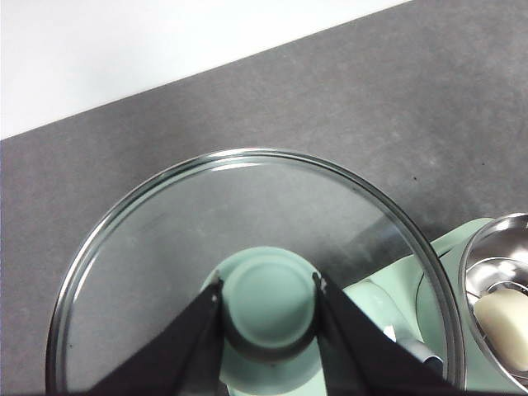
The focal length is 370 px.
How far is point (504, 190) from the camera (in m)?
0.508
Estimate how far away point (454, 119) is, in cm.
55.6
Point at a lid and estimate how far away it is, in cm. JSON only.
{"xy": [298, 208], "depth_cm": 46.9}
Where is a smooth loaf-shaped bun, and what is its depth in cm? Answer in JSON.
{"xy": [501, 311], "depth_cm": 31.2}
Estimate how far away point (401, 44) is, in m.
0.616
